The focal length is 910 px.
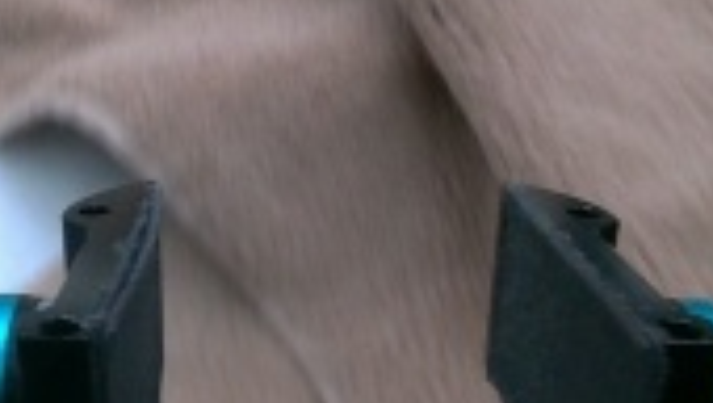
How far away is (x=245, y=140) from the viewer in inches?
8.30

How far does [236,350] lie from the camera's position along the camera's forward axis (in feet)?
0.649

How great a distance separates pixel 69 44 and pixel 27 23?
0.049ft

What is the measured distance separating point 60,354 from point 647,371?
48mm

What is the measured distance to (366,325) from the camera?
0.645 feet

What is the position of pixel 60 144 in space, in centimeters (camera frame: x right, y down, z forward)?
(-8.0, -1.5, 23.8)

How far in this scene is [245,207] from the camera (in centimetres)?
20.4

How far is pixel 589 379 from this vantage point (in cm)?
8.5

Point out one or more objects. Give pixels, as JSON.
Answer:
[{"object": "towel", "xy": [446, 23]}]

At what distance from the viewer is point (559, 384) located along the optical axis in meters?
0.091

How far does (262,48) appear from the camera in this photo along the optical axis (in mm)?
223

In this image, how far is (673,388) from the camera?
0.076 meters

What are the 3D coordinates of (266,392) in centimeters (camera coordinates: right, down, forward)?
(-2.0, 4.1, 19.4)
